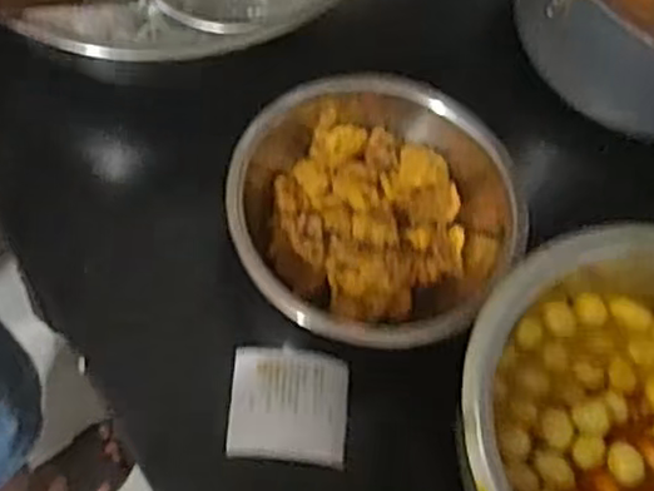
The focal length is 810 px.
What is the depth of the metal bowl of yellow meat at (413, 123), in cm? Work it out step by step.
Edge pixels: (226, 211), (528, 211)
Physical size: about 23.3 cm
Size in the image = 528 - 226 = 302 px
Depth = focal length * physical size / size in the image = 810 * 23.3 / 302 = 62.5 cm
